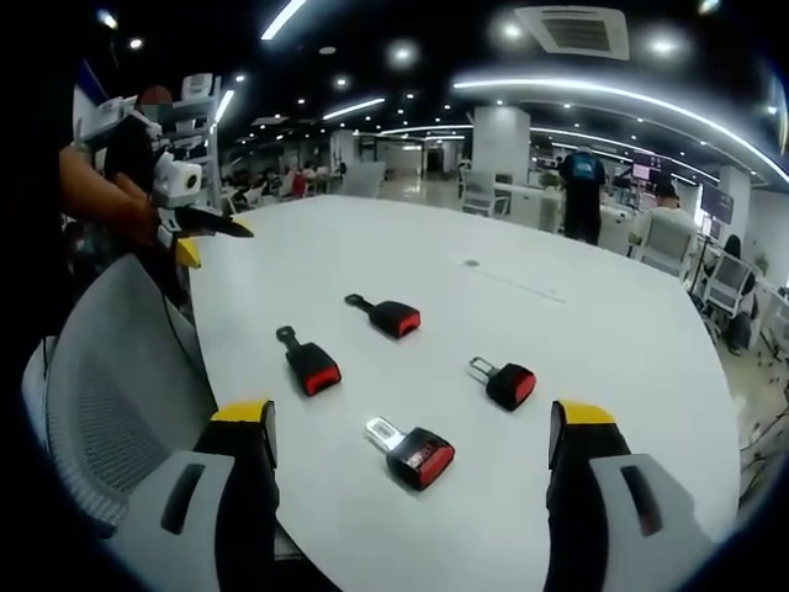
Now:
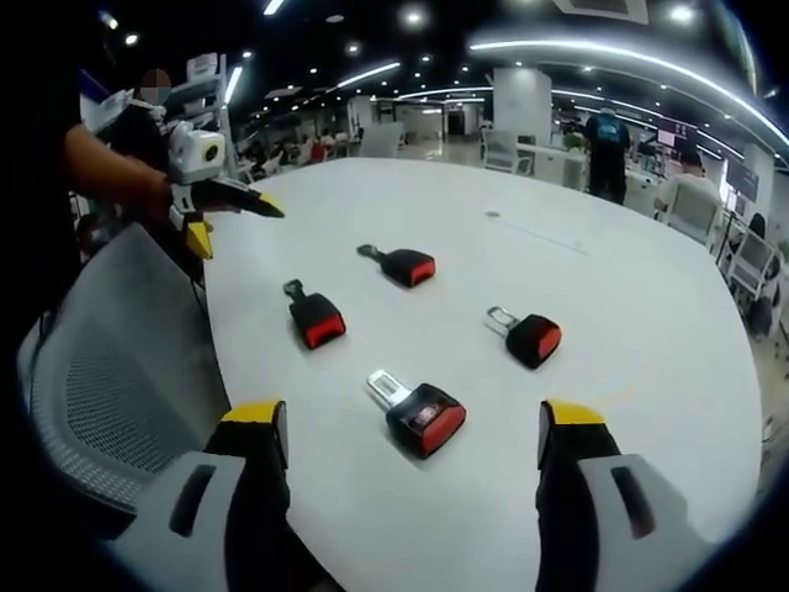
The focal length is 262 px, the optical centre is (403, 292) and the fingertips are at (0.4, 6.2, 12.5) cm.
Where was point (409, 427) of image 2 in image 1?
[407, 465]
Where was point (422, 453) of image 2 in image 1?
[418, 486]
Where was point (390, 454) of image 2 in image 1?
[389, 489]
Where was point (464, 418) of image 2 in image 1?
[452, 456]
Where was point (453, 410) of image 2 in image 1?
[444, 449]
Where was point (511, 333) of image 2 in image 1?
[491, 381]
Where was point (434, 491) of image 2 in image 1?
[429, 521]
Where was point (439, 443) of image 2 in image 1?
[432, 478]
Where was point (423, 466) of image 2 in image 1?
[419, 498]
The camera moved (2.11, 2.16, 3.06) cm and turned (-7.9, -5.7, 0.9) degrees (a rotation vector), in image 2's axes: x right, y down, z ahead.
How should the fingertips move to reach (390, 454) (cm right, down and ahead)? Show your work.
In image 1: (389, 489)
Lens distortion: noticeable, but triangulation still works here
Corrected for the turn = (389, 489) rotated by (7.9, 5.7, -0.9) degrees = (418, 437)
Disparity in x = 418 - 390 = 28 px
Pixels from centre = 418 - 403 = 15 px
Depth = (focal length · move right - pixels from centre · move ahead) / disparity = (262 · 2.11 - 15 · 3.06) / 28 = (552.82 - 45.9) / 28 = 506.92 / 28 = 18.1 cm
Right of the camera ≈ -1.0 cm
Down from the camera ≈ 13.0 cm
Offset = (right, down, depth) - fingertips = (-1.0, 13.0, 18.1) - (0.4, 6.2, 12.5) = (-1.4, 6.8, 5.6) cm
Between the fingers? no
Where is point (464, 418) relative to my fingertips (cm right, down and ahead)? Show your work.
In image 1: (452, 456)
Lens distortion: too large to triangulate
Depth by eye ≈ 18.6 cm
Right of the camera ≈ 4.8 cm
Down from the camera ≈ 10.0 cm
Offset = (right, down, depth) - fingertips = (4.8, 10.0, 18.6) - (0.4, 6.2, 12.5) = (4.4, 3.8, 6.1) cm
Between the fingers? no
